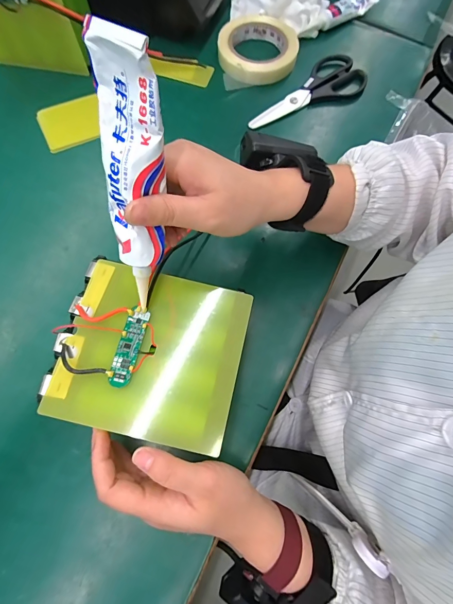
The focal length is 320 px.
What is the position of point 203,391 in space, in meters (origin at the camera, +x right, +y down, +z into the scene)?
(-0.019, 0.073, 0.264)

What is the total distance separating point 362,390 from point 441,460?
3.18 inches

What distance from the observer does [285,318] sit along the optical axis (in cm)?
35.3

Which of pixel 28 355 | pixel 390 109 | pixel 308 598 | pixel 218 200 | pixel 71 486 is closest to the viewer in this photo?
pixel 218 200

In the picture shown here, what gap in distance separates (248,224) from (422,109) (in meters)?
0.443

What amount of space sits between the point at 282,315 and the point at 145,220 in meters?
0.196

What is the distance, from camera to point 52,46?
42.2cm

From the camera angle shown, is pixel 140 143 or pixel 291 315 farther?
pixel 291 315

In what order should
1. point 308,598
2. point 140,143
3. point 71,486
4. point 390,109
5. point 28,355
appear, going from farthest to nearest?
point 390,109, point 28,355, point 71,486, point 308,598, point 140,143

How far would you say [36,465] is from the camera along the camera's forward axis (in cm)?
30.3

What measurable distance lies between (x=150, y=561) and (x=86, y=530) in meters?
0.063

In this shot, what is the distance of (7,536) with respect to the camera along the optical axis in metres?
0.284

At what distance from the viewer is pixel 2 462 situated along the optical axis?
0.301 m

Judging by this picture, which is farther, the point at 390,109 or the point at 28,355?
the point at 390,109

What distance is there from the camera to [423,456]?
0.693ft

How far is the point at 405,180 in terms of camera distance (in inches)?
11.78

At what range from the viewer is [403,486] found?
21.8 cm

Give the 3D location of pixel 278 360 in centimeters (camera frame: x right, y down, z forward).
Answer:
(5.5, 6.2, 33.9)

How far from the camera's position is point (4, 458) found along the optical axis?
0.302 meters

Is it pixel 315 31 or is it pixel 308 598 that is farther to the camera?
pixel 315 31

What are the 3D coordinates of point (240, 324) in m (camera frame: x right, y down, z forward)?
(0.012, 0.020, 0.285)

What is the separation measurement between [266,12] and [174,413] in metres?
0.572

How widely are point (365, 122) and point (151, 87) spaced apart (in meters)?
0.414
